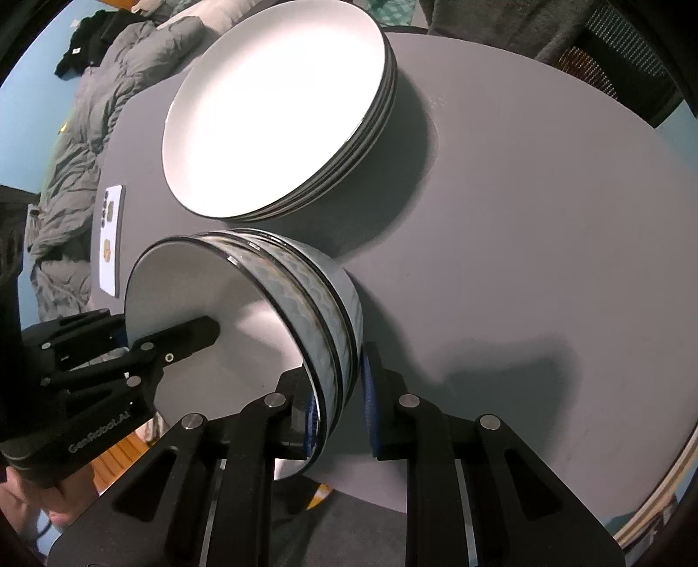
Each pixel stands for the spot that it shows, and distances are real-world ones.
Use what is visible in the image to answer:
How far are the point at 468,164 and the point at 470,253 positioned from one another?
0.173 ft

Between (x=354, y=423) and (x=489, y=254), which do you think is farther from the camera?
(x=354, y=423)

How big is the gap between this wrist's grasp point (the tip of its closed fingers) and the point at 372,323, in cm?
4.0

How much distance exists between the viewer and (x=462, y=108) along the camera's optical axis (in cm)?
12.8

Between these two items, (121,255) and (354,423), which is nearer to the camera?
(354,423)

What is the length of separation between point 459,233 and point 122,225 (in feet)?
1.21

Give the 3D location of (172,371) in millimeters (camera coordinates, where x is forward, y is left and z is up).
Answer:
(117, 87, -47)

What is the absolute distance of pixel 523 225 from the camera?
0.414 feet

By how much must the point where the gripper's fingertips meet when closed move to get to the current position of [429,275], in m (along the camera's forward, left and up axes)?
(0.020, -0.051, 0.041)

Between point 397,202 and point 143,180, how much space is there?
286 mm

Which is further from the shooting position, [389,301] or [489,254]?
[389,301]

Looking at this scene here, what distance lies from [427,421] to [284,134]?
177mm

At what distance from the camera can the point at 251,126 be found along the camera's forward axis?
0.17 meters

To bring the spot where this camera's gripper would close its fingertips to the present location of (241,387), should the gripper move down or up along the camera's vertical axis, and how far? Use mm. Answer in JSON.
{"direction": "down", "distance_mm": 25}

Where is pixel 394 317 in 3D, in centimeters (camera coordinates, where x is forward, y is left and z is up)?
(15.8, -3.3, -2.1)

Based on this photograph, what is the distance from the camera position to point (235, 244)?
91 millimetres

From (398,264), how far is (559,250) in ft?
0.34

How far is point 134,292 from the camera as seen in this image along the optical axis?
0.10 metres

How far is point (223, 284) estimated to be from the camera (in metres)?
0.13

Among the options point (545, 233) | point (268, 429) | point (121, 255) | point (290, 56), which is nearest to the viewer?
point (268, 429)

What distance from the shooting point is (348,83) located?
0.13 metres

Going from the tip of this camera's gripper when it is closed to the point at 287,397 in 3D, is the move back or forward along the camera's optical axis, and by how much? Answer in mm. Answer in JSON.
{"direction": "back", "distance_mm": 49}

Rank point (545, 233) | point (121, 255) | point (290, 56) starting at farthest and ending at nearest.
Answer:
point (121, 255) > point (290, 56) > point (545, 233)

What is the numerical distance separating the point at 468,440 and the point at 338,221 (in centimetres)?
13.7

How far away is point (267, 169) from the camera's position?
0.532 feet

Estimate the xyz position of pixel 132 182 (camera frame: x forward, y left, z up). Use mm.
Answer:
(247, 258, 126)

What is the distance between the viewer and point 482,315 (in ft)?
0.46
